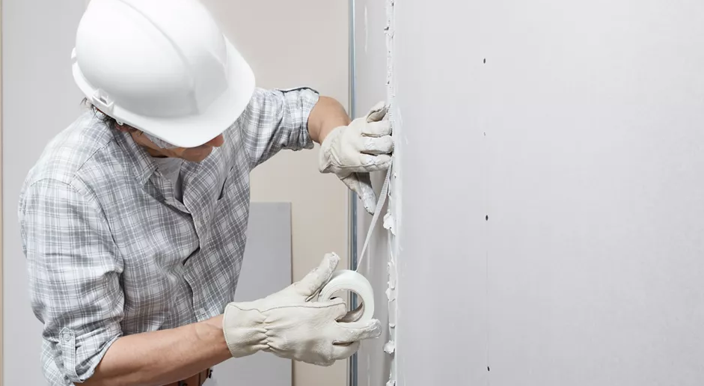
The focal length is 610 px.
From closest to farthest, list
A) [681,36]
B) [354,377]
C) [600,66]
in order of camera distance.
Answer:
[681,36], [600,66], [354,377]

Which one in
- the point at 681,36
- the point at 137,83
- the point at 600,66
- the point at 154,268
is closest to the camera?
the point at 681,36

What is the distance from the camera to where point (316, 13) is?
2.69m

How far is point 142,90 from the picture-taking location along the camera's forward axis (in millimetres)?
1182

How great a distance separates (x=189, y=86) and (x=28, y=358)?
225cm

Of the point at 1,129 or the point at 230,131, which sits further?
the point at 1,129

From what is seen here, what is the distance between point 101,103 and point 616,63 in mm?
1046

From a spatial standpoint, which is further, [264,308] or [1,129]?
[1,129]

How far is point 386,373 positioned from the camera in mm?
1548

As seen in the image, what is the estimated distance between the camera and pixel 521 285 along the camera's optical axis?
681 mm

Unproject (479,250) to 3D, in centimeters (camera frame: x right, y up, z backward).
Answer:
(17, -8, -81)

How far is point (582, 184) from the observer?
0.54 metres

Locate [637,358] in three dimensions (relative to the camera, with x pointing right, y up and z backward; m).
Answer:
(0.23, -0.13, -0.48)

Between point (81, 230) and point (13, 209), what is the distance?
1851 mm

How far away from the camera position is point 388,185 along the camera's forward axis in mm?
1382

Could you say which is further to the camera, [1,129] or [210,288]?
[1,129]

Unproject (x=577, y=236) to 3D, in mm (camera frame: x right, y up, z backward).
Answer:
(207, -40, -550)

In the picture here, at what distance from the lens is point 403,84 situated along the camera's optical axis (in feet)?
4.07

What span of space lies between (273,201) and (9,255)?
1240 mm

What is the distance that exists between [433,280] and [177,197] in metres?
0.72

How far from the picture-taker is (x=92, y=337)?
1311mm

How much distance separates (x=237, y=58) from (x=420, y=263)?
2.17 ft

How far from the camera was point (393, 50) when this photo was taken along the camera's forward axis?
135 centimetres
